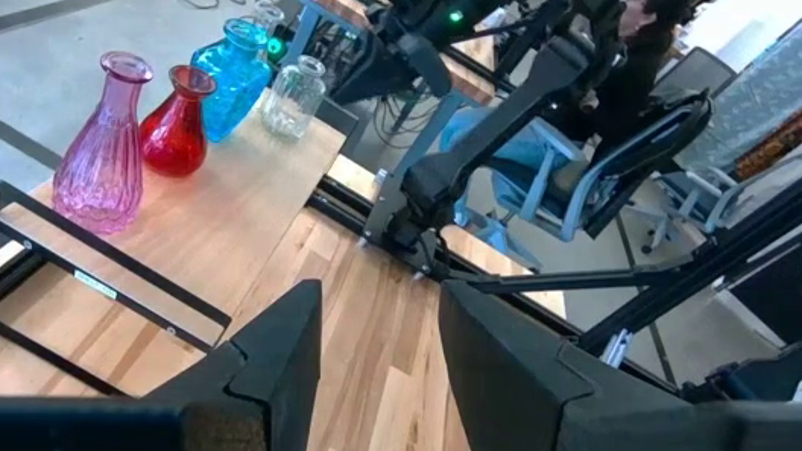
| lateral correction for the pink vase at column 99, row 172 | Left. |
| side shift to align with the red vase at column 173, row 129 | Left by 173 mm. |
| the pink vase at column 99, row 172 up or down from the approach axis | Down. |
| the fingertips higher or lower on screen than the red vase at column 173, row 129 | Lower. |
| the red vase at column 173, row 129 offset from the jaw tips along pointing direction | 371 mm. |
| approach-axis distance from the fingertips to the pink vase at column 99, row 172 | 275 mm. |
